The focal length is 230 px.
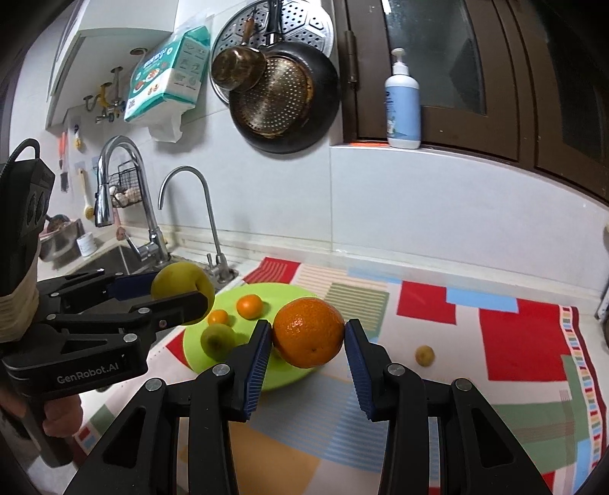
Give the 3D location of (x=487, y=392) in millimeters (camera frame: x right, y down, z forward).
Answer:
(228, 165, 198)

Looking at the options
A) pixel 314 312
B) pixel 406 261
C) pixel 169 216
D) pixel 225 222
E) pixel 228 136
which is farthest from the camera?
pixel 169 216

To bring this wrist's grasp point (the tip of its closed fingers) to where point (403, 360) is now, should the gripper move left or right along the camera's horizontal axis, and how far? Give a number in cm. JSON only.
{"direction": "right", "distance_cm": 12.5}

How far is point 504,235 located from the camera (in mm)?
310

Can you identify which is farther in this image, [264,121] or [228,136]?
[228,136]

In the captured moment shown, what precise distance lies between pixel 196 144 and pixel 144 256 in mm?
337

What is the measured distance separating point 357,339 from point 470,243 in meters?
0.378

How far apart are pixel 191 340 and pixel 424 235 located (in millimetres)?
419

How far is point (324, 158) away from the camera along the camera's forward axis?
393 millimetres

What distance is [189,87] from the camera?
360 mm

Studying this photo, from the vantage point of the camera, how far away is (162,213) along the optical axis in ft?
2.211

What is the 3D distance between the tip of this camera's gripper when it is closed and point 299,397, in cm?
16.2

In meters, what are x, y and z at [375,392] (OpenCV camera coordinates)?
(0.021, 0.041, 0.064)

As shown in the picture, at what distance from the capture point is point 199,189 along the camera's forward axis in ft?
1.817

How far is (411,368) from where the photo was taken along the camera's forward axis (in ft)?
0.850

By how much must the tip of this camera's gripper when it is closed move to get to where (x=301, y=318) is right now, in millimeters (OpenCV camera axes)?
(-4, -9, -17)

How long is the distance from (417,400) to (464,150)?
1.493ft

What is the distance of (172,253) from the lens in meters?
0.639

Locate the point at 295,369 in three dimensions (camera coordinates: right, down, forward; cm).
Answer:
(-1.4, 12.8, 26.0)

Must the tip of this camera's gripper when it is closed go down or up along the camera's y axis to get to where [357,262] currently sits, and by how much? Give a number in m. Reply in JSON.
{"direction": "up", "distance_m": 0.034}

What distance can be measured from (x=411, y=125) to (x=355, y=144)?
0.368 feet

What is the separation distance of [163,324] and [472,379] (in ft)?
1.111

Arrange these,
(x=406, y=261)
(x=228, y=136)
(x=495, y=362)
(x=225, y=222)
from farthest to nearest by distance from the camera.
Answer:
1. (x=225, y=222)
2. (x=228, y=136)
3. (x=406, y=261)
4. (x=495, y=362)

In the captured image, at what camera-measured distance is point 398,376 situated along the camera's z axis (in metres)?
0.067

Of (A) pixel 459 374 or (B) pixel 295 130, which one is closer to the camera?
(A) pixel 459 374

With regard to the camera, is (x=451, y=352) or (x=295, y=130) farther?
(x=295, y=130)

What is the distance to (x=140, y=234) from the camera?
0.782 m
